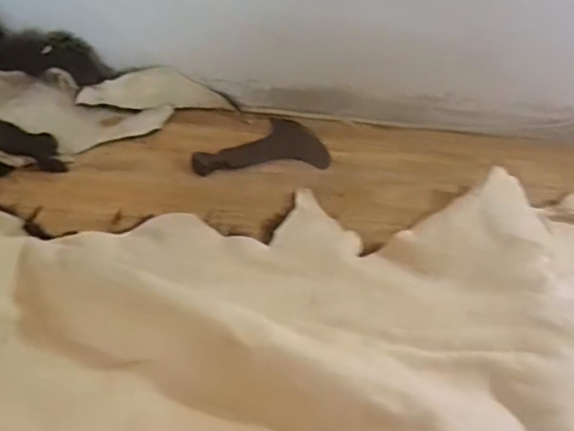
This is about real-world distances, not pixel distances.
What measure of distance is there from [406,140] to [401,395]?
1.336 ft

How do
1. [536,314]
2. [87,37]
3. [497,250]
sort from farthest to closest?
[87,37] > [497,250] > [536,314]

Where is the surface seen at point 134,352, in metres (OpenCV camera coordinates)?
(-0.113, 0.101, 0.401)

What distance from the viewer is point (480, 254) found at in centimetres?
50.6

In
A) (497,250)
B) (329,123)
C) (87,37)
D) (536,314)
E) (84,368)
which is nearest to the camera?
(84,368)

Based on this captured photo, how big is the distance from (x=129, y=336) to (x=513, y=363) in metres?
0.289

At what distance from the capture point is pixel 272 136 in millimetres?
686

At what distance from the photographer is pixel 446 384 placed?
404 mm

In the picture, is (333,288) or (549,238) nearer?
(333,288)

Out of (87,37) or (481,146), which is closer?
(481,146)

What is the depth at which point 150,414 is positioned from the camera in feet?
1.226

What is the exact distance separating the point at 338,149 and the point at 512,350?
0.327 m

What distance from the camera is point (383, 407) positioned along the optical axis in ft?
1.191

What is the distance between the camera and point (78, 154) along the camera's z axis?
0.625m

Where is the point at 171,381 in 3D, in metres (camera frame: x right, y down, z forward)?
(-0.082, 0.118, 0.388)

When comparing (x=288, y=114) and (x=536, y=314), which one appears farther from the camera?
(x=288, y=114)

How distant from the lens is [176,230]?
52.5cm

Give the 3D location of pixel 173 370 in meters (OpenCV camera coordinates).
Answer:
(-0.082, 0.112, 0.392)

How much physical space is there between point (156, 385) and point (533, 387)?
0.272 m

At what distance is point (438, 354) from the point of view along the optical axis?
1.410 ft

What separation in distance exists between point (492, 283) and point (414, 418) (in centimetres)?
17.1

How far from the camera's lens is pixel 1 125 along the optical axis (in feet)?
1.931

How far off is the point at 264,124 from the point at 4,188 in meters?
0.311
